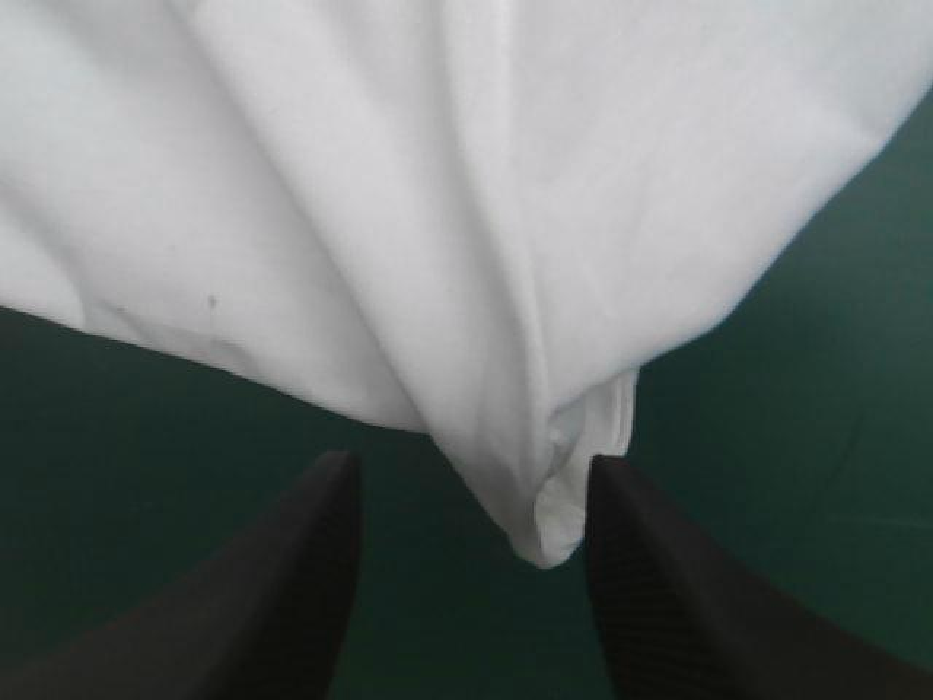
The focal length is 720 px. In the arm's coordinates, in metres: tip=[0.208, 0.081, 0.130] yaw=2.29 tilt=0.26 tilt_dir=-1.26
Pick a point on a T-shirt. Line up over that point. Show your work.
T-shirt: pixel (439, 188)
Where the gripper would land: (513, 419)
Offset right in the image ≈ -0.019 m
Offset up in the image ≈ 0.050 m
Image right, in the arm's axes = (cos(yaw), sin(yaw)) = (cos(2.29), sin(2.29)) = (-0.659, 0.752)
Image up, in the arm's axes = (-sin(yaw), cos(yaw)) = (-0.752, -0.659)
Move = offset right × image right + offset up × image up = -0.019 × (-0.659, 0.752) + 0.050 × (-0.752, -0.659) = (-0.025, -0.047) m
New position = tip + move = (0.208, 0.081) + (-0.025, -0.047) = (0.183, 0.034) m
Distance to move = √((-0.025)² + (-0.047)²) = 0.053 m
Lined up already (within 0.02 m)? 0.053 ≥ 0.02, so no
